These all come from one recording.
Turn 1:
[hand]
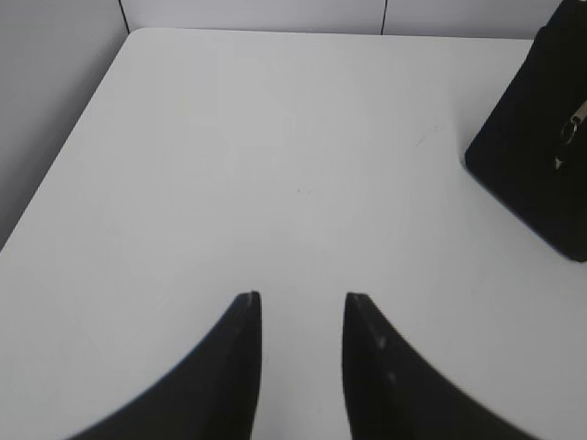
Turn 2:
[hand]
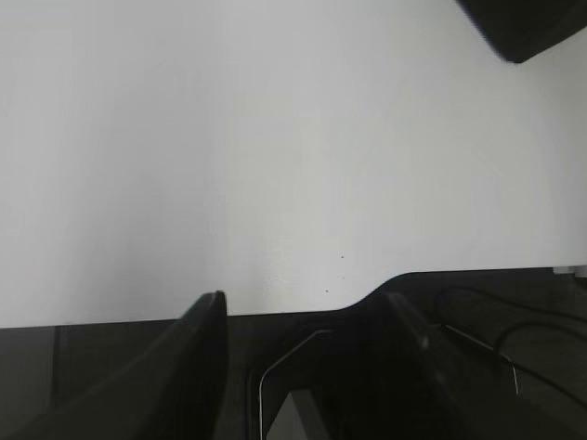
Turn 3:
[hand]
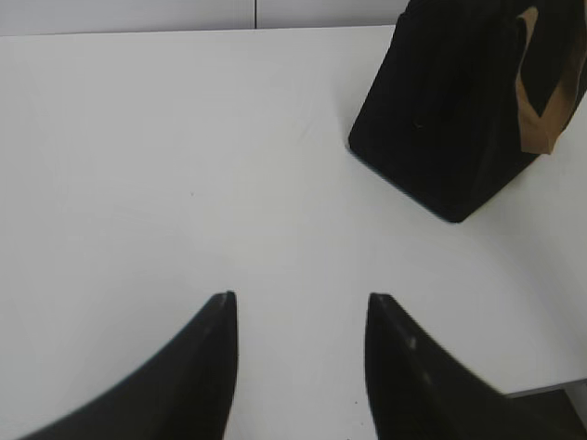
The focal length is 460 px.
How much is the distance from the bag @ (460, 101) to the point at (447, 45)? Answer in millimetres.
50
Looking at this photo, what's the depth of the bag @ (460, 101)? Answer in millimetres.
395
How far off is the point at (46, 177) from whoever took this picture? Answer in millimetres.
469
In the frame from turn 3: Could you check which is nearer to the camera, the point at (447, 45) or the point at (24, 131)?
point at (447, 45)
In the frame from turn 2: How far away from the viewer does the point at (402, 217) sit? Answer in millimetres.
339
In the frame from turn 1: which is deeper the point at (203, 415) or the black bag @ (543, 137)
black bag @ (543, 137)
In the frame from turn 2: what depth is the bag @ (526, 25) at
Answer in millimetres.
330
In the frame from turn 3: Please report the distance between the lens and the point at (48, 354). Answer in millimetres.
352
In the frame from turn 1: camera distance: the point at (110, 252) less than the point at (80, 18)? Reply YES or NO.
YES
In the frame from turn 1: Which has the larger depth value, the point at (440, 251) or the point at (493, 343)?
point at (440, 251)
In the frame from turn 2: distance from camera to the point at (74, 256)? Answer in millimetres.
313
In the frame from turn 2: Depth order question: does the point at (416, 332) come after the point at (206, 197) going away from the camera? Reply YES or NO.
NO
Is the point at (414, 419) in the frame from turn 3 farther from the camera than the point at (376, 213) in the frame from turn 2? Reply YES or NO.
NO
